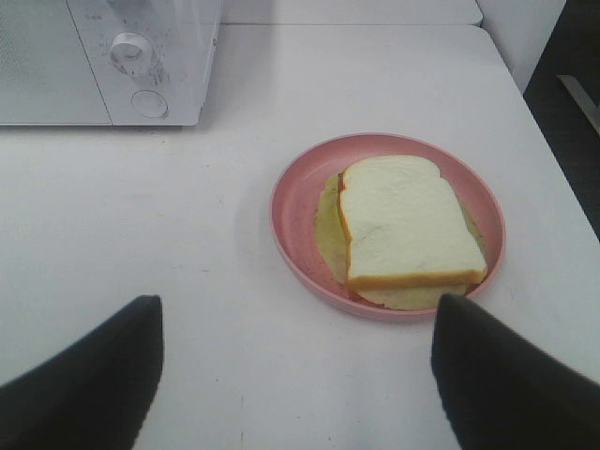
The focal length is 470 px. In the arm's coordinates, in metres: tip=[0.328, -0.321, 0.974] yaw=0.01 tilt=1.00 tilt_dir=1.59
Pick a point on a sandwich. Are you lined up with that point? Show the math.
Sandwich: pixel (408, 226)
Where the gripper would land if lowered vertically: below the picture
Error right in the picture ≈ 0.094 m
Error up in the picture ≈ 0.166 m
Picture right, in the arm's axes = (cos(yaw), sin(yaw)) = (cos(0.01), sin(0.01)) = (1.000, 0.010)
Picture up, in the arm's axes = (-sin(yaw), cos(yaw)) = (-0.010, 1.000)
Move = error right * picture right + error up * picture up = 0.094 * (1.000, 0.010) + 0.166 * (-0.010, 1.000) = (0.092, 0.167) m
Target = tip + move = (0.328, -0.321) + (0.092, 0.167) = (0.420, -0.154) m
Length of the move = sqrt(0.092^2 + 0.167^2) = 0.191 m
Lined up (within 0.02 m)? 0.191 >= 0.02, so no
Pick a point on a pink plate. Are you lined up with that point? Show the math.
Pink plate: pixel (295, 201)
Where the gripper would land if lowered vertically: below the picture
Error right in the picture ≈ 0.003 m
Error up in the picture ≈ 0.225 m
Picture right, in the arm's axes = (cos(yaw), sin(yaw)) = (cos(0.01), sin(0.01)) = (1.000, 0.010)
Picture up, in the arm's axes = (-sin(yaw), cos(yaw)) = (-0.010, 1.000)
Move = error right * picture right + error up * picture up = 0.003 * (1.000, 0.010) + 0.225 * (-0.010, 1.000) = (0.001, 0.225) m
Target = tip + move = (0.328, -0.321) + (0.001, 0.225) = (0.329, -0.096) m
Length of the move = sqrt(0.001^2 + 0.225^2) = 0.225 m
Lined up (within 0.02 m)? 0.225 >= 0.02, so no
